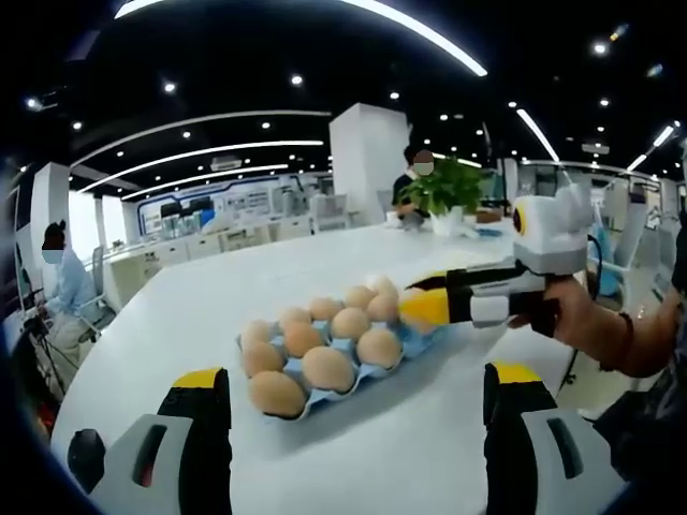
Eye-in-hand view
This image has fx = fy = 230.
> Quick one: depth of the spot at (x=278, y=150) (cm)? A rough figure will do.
around 545 cm
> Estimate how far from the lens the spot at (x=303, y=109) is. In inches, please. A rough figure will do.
around 136 in
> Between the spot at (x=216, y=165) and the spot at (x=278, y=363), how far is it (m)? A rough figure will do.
around 6.61 m
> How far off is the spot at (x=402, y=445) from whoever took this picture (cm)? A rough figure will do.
around 13 cm
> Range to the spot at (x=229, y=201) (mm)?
around 5299 mm
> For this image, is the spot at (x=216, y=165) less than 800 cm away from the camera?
yes
